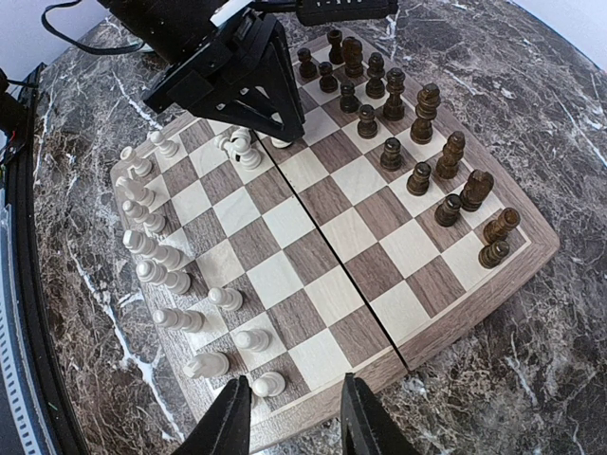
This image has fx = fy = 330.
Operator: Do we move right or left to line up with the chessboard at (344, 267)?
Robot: Right, judging by the image.
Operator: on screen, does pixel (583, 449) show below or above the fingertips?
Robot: Pixel (583, 449) appears below the fingertips in the 2D image.
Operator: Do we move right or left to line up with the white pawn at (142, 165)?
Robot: Left, judging by the image.
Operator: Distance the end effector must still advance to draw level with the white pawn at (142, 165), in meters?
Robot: The white pawn at (142, 165): 0.203 m.
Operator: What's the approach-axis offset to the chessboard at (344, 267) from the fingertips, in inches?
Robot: Estimated 4.6 in.
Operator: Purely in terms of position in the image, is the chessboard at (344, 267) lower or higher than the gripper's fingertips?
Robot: In the image, the chessboard at (344, 267) appears higher than the gripper's fingertips.
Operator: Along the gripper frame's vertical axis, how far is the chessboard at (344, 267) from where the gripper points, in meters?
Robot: It's 0.027 m down.
